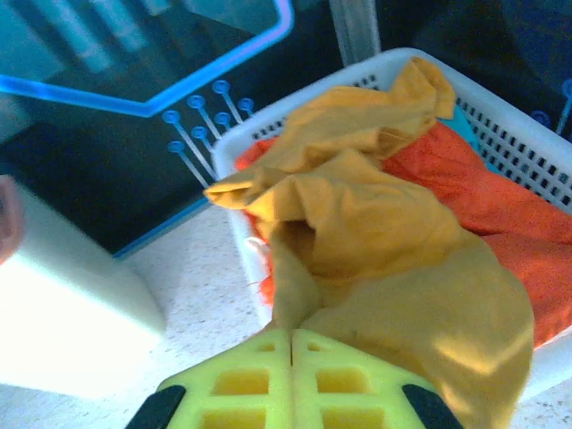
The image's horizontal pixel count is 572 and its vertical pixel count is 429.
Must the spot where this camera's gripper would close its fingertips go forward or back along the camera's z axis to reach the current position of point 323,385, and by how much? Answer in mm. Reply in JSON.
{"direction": "back", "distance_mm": 22}

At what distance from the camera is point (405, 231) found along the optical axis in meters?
0.170

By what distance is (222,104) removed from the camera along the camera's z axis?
45.5 cm

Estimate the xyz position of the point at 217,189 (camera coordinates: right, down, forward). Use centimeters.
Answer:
(-6.4, -2.7, 32.1)

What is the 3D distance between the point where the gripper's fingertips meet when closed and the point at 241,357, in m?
0.022

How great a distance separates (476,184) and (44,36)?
1.384 ft

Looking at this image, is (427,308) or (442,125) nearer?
(427,308)

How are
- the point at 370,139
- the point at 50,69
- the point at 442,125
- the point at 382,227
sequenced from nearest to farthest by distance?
the point at 382,227 → the point at 370,139 → the point at 442,125 → the point at 50,69

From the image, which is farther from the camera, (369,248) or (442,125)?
(442,125)

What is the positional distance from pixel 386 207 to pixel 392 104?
0.231 metres

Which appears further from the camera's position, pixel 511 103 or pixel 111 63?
pixel 111 63

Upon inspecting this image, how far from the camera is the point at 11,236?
0.262 metres

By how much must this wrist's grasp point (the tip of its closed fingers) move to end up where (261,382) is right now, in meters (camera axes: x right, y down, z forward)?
(-0.007, -0.001, -0.022)

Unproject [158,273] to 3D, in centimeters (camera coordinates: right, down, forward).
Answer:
(-17.1, 7.3, 46.3)

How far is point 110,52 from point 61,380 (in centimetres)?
34.0

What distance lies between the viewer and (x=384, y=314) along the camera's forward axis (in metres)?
0.124

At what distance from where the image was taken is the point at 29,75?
352 mm

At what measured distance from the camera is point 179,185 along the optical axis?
50.7 centimetres

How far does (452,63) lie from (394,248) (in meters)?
0.281

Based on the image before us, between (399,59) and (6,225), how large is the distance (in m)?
0.412

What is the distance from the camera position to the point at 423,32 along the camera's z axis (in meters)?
0.372

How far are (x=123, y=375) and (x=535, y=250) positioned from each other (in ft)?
1.363

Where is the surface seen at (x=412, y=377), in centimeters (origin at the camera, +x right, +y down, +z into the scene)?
(2.3, 3.0, 6.5)

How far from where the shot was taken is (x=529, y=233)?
0.812ft

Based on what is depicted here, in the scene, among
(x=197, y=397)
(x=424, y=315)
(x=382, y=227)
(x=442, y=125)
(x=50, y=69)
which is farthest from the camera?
(x=50, y=69)

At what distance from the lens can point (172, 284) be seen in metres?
0.445

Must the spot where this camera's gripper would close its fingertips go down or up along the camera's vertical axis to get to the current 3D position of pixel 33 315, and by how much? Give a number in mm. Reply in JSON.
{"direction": "down", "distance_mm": 45}
